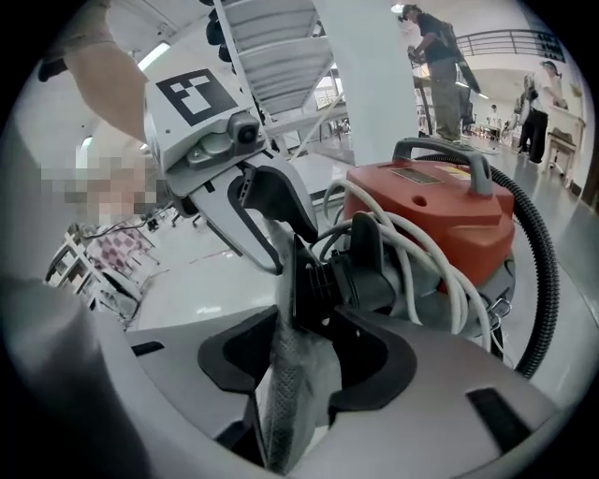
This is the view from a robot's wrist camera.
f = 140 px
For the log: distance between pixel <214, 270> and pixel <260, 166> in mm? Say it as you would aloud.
Nine hundred forty-one millimetres
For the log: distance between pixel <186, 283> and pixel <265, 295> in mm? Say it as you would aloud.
Six hundred seventy millimetres
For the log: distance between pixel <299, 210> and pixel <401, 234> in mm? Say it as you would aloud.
Ninety-eight millimetres
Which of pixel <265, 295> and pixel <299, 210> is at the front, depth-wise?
Pixel <299, 210>
